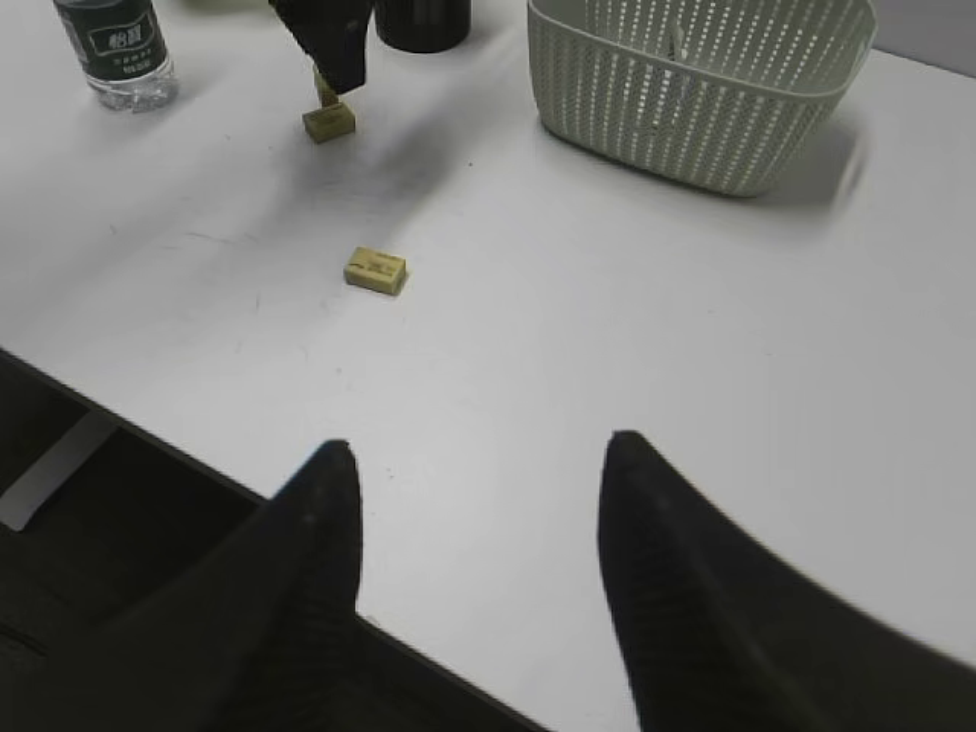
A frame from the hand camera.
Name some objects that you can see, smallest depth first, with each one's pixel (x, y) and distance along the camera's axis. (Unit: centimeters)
- small yellow block: [385, 273], 43.4 cm
- gray plastic basket: [714, 95], 43.8 cm
- clear water bottle: [119, 46], 49.6 cm
- small yellow block: [322, 125], 51.5 cm
- small yellow block: [328, 98], 52.8 cm

